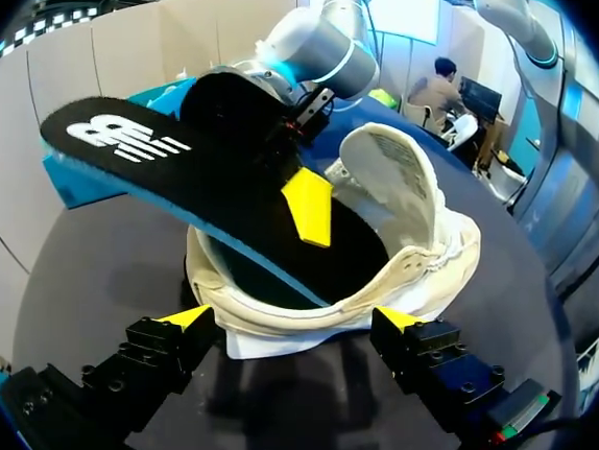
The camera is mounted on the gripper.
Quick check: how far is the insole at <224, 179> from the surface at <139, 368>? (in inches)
3.5 in

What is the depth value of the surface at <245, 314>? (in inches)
4.4 in

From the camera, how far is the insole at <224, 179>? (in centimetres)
10.1 cm

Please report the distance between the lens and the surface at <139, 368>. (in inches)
1.8 in

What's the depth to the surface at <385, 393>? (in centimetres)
13.4 cm

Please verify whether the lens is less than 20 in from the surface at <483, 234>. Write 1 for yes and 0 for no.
1

